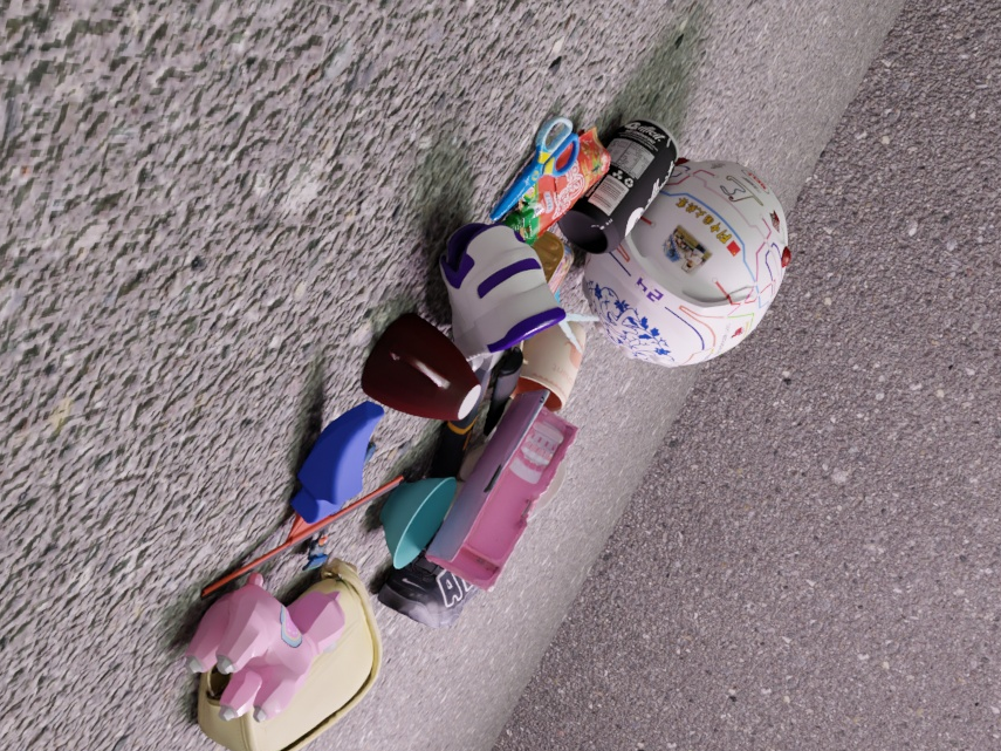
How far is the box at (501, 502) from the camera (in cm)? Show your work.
Edges: (544, 390), (442, 568)
True span across the line of sight ≈ 23.9 cm
Span in pixels = √((544 - 442)² + (568 - 390)²) = 205 px
Focal length ≈ 1070 px
Depth = focal length × true span / span in pixels = 1070 × 23.9 / 205 = 124.7 cm
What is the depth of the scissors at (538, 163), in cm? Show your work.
Edges: (558, 116), (497, 221)
True span across the line of sight ≈ 11.5 cm
Span in pixels = √((558 - 497)² + (221 - 116)²) = 121 px
Depth = focal length × true span / span in pixels = 1070 × 11.5 / 121 = 101.7 cm
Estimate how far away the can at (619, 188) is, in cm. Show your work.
Edges: (660, 125), (580, 251)
True span across the line of sight ≈ 16.4 cm
Span in pixels = √((660 - 580)² + (251 - 125)²) = 149 px
Depth = focal length × true span / span in pixels = 1070 × 16.4 / 149 = 117.8 cm
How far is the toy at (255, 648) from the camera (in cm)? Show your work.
Edges: (321, 591), (222, 718)
True span across the line of sight ≈ 14.4 cm
Span in pixels = √((321 - 222)² + (718 - 591)²) = 161 px
Depth = focal length × true span / span in pixels = 1070 × 14.4 / 161 = 95.7 cm
